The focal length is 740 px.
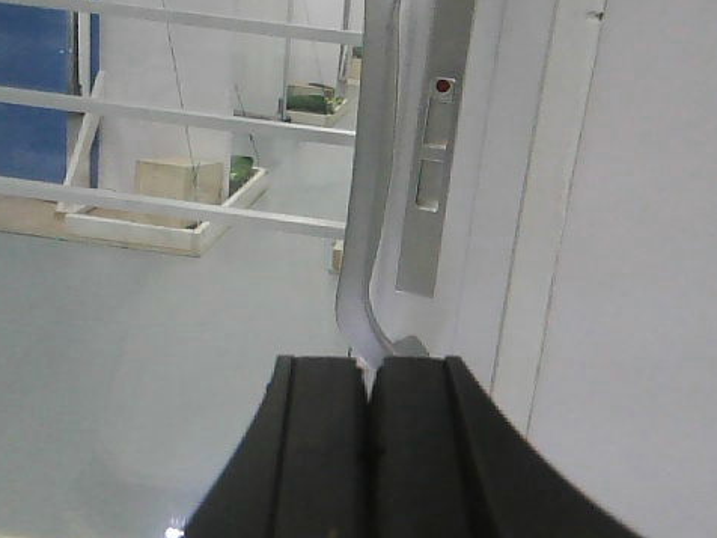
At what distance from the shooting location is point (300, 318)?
571 mm

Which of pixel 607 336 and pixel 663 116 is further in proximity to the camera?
pixel 607 336

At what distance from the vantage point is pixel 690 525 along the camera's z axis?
594mm

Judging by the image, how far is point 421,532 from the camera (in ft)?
0.267

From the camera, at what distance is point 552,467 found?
91 millimetres

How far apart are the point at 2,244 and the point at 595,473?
0.489 meters

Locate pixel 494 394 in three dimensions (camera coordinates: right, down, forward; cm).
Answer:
(10.2, 9.3, 56.8)

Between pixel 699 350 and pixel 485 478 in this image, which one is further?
pixel 699 350

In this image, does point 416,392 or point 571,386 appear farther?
point 571,386

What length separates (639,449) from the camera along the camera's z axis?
0.584 metres

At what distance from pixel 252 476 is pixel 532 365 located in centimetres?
50.7

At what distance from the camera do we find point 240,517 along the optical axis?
83mm

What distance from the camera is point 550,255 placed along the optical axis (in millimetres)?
543

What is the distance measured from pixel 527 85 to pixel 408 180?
0.336 ft

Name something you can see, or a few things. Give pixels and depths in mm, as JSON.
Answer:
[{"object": "handle", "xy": [384, 146], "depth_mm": 479}]

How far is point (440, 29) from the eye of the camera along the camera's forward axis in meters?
0.477

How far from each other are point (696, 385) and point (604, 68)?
0.245m

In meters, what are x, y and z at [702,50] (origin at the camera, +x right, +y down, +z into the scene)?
(0.224, -0.143, 0.478)
